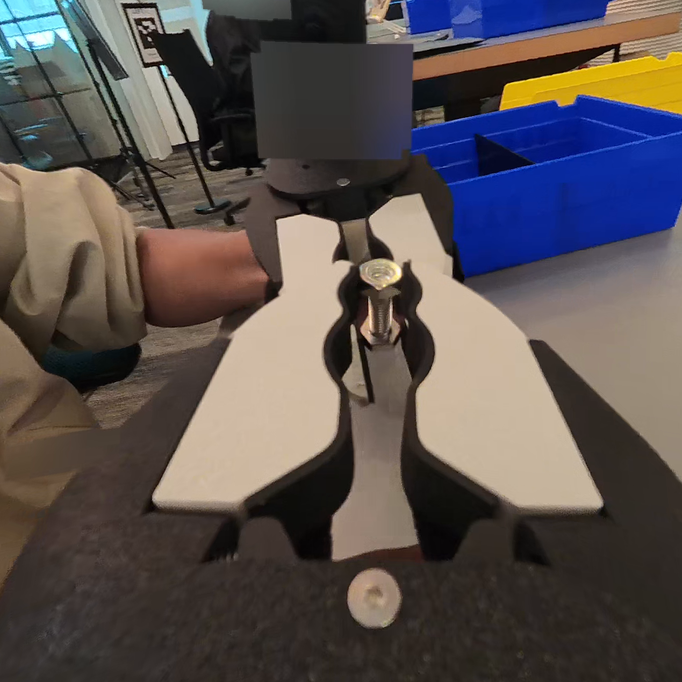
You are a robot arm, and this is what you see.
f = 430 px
Please tell me the depth of the spot at 308,551 as seen from the camera. I need it in inches. Answer: 9.4
What is the distance between the camera and the spot at 57,30 (inches)? Answer: 147.8
From where this photo was taken, how far away is the spot at 19,281 (inches)? Answer: 15.0
